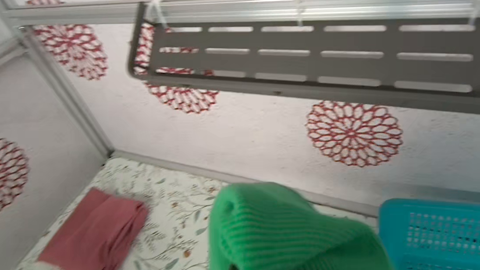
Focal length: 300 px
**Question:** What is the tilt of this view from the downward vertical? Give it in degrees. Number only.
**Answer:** 48

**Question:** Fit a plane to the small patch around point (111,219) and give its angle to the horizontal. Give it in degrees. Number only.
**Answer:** 1

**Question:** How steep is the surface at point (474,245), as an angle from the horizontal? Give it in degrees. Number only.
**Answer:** 71

